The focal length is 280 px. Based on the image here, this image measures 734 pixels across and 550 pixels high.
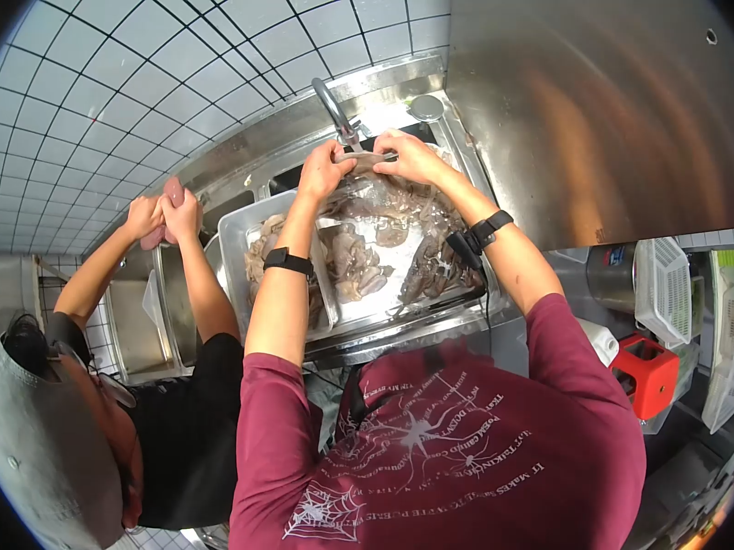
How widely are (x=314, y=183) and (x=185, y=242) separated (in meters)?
0.332

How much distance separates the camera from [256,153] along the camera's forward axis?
712 mm

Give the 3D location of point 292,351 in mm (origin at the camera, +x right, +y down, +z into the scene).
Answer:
(-94, 98, 341)

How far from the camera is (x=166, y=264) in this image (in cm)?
79.9

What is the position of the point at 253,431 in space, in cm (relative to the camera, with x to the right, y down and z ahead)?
(-12.1, 16.7, 25.0)

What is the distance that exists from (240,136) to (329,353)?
589 mm

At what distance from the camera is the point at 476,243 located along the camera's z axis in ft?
1.329

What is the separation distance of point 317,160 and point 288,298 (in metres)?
0.217

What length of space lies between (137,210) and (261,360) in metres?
0.472

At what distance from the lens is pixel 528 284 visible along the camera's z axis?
13.57 inches

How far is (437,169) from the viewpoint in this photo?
39.6 cm

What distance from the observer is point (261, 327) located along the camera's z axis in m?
0.331

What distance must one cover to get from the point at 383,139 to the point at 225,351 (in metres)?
0.459

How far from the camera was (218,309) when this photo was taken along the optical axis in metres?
0.521

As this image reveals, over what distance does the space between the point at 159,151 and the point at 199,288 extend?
388 mm

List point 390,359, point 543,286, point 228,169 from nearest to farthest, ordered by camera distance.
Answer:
point 543,286, point 390,359, point 228,169

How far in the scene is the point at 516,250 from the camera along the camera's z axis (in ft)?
1.152

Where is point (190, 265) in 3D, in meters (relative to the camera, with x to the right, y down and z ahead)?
(-0.374, -0.018, 0.514)

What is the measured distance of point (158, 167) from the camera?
0.589 m

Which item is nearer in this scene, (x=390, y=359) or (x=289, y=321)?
(x=289, y=321)

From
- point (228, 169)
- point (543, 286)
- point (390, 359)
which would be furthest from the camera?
point (228, 169)
